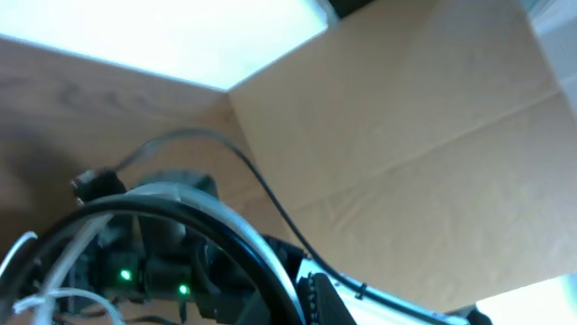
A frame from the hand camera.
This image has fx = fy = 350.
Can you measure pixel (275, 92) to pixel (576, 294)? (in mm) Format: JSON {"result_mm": 2785}
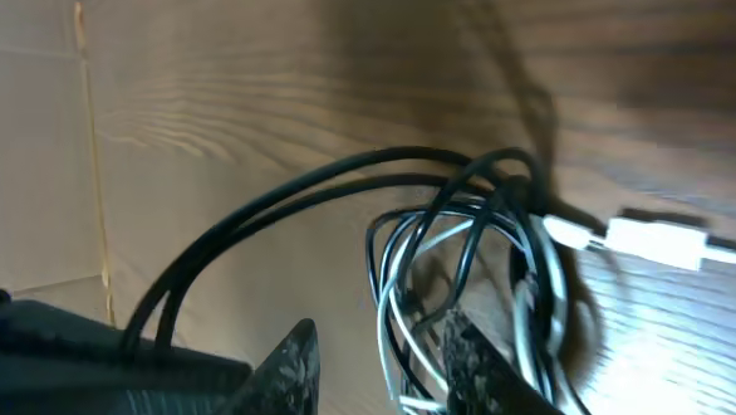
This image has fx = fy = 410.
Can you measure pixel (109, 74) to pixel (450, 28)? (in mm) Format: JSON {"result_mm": 593}
